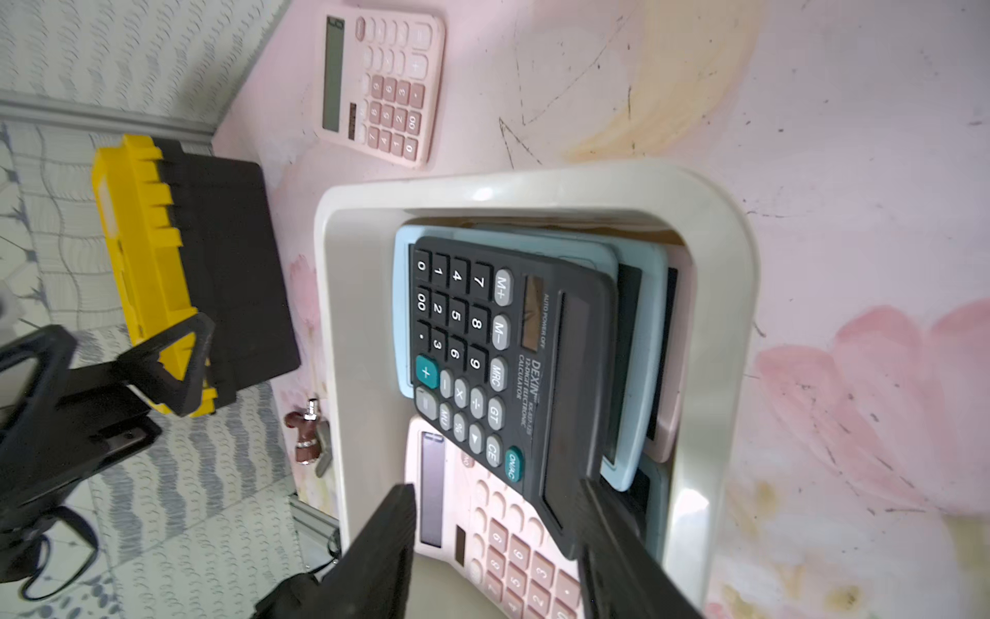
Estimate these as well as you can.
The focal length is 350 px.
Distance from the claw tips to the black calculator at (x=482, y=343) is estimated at ninety-eight millimetres.
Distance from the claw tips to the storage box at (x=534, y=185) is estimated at ninety millimetres.
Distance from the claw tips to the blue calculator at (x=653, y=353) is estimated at one hundred millimetres.
